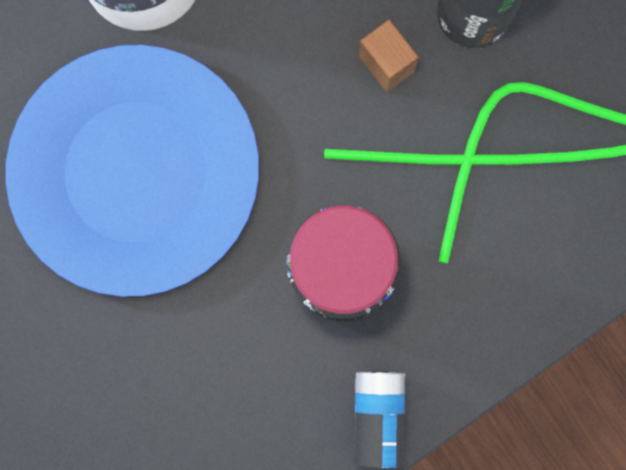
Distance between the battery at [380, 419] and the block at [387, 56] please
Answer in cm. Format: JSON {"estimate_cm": 24.3}
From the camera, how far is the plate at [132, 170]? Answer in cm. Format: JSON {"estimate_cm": 69.1}
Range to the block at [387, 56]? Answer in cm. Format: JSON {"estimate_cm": 66.0}
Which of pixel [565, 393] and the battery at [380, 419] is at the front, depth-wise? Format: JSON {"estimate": "battery at [380, 419]"}
